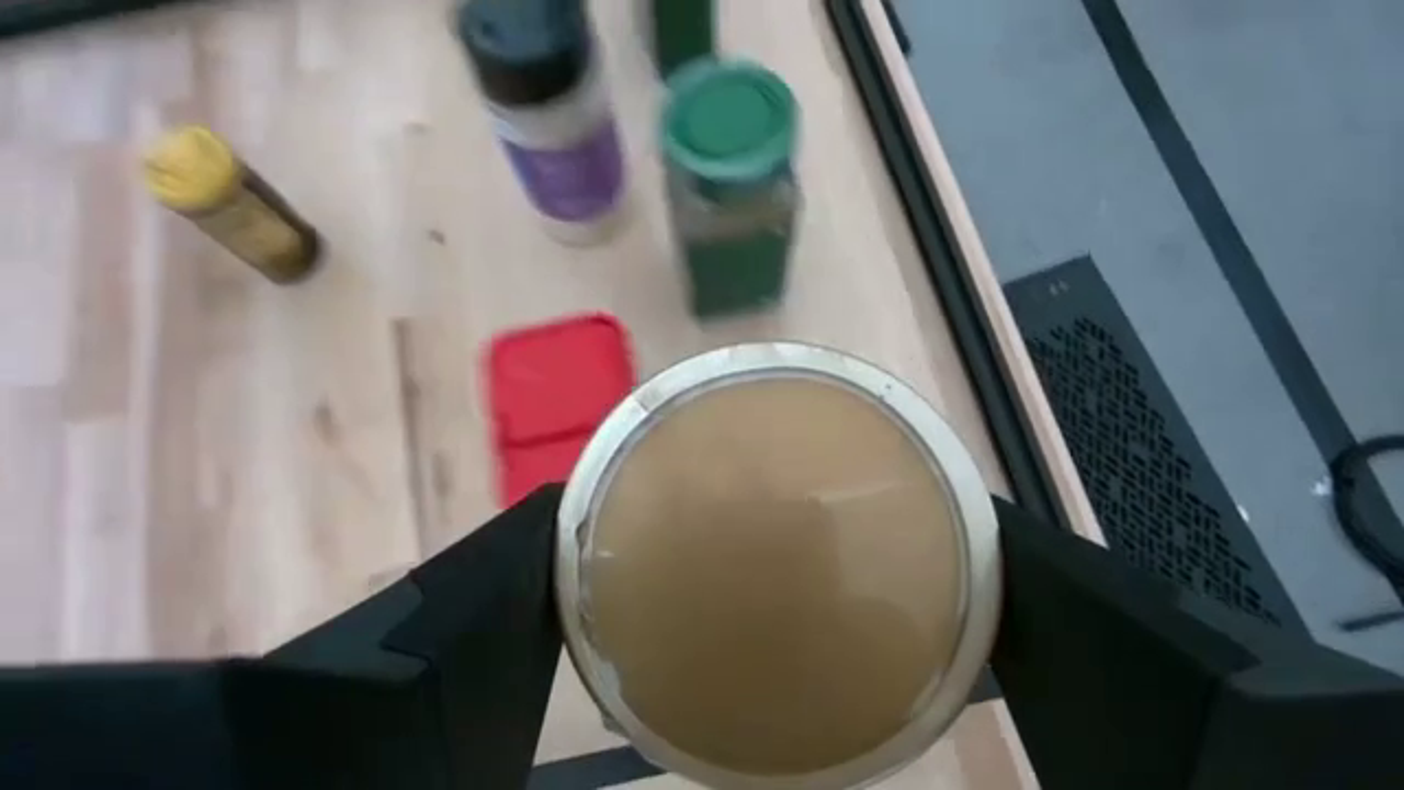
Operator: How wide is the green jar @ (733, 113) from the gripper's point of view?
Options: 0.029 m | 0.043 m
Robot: 0.043 m
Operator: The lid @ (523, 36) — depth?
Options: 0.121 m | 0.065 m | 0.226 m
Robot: 0.226 m
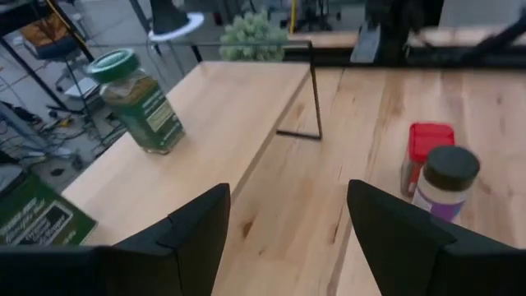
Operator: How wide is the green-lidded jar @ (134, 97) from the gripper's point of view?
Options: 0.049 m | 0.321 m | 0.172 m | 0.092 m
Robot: 0.049 m
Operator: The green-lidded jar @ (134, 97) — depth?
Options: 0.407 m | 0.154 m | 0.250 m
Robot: 0.250 m
